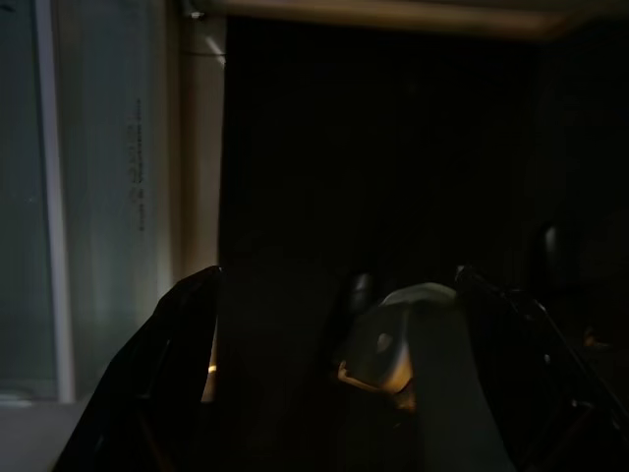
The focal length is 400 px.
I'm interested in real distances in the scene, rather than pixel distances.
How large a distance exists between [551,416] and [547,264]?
673mm

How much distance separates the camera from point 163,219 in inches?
18.02

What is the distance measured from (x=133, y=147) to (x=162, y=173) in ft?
0.194

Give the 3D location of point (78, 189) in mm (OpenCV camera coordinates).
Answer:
(-187, -35, 307)

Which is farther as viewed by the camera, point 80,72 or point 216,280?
point 80,72

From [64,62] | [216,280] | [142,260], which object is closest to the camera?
[216,280]

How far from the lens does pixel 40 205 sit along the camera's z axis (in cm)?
29.4

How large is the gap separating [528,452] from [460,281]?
1.76 inches

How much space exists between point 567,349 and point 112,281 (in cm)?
39.4

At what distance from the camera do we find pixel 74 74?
29.3 cm

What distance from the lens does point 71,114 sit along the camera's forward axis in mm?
291

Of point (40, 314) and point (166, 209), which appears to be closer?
point (40, 314)

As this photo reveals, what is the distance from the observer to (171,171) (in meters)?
0.482

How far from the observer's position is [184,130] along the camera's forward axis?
517mm

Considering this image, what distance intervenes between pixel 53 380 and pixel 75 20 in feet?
0.908

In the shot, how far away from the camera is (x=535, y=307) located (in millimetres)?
81

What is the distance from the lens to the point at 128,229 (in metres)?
0.398

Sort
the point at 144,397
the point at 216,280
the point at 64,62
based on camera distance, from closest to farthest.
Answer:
the point at 144,397 → the point at 216,280 → the point at 64,62

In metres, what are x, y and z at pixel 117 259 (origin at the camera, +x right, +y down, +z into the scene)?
(-0.197, 0.024, 0.387)

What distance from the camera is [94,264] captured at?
1.135ft

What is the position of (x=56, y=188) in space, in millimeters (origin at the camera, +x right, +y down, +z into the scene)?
(-187, -33, 281)

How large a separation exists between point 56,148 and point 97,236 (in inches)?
3.77
